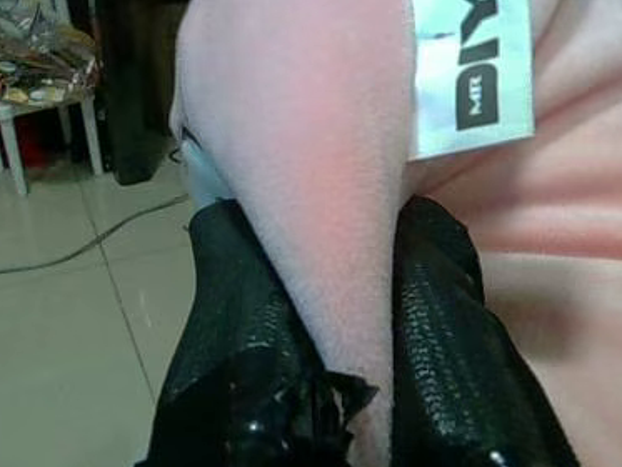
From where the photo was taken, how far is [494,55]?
0.10 meters

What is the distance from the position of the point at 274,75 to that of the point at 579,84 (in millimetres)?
51

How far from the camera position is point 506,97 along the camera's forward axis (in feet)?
0.34

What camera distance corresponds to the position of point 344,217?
7.2 centimetres

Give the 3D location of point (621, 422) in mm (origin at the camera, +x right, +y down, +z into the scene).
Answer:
(41, 25, 95)

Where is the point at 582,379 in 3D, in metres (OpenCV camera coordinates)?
(0.038, 0.020, 0.100)

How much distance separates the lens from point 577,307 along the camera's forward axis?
0.340 ft

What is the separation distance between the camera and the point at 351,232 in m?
0.07

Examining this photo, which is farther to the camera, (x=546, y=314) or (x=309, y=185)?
(x=546, y=314)

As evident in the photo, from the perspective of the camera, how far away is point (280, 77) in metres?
0.09

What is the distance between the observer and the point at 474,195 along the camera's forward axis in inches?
4.12

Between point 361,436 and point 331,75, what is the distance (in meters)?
0.05

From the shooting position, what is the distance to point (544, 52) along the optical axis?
0.354 ft

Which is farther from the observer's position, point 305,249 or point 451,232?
point 451,232

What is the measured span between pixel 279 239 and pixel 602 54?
0.07 metres

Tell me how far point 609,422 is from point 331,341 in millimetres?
53
